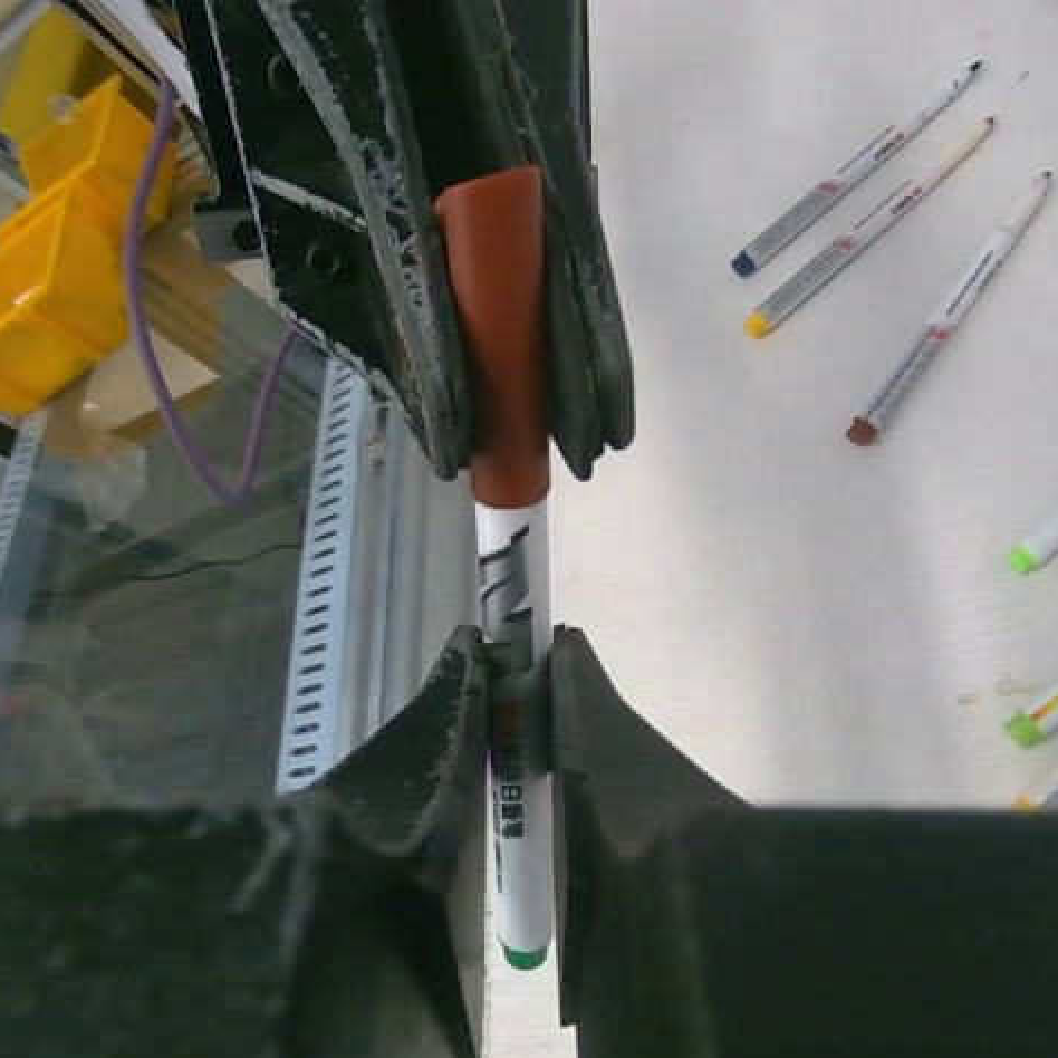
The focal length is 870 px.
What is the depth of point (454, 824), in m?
0.08
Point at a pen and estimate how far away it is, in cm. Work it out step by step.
Pixel: (833, 188)
Opposite edges: (736, 272), (981, 61)
Apparent size = sqrt((981 - 736)^2 + (272 - 61)^2) = 323 px
Physical size ≈ 13.7 cm
Distance = focal length * physical size / apparent size = 870 * 13.7 / 323 = 36.9 cm
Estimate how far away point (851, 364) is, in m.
0.35
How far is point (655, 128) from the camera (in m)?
0.48
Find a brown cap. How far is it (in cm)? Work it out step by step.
Pixel: (492, 217)
Opposite edges: (487, 177), (503, 507)
Apparent size = sqrt((503 - 487)^2 + (507 - 177)^2) = 330 px
Physical size ≈ 4.1 cm
Distance = focal length * physical size / apparent size = 870 * 4.1 / 330 = 10.8 cm
